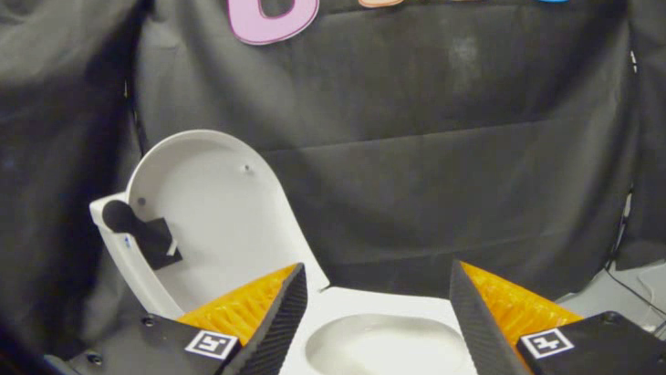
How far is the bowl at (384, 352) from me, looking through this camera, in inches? 18.8in
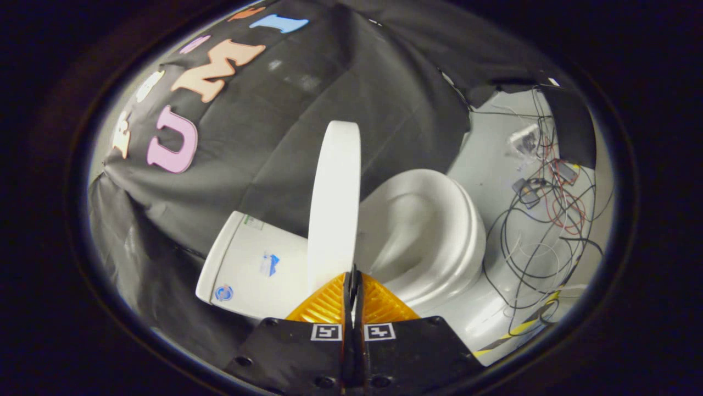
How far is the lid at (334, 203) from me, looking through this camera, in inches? 5.2in
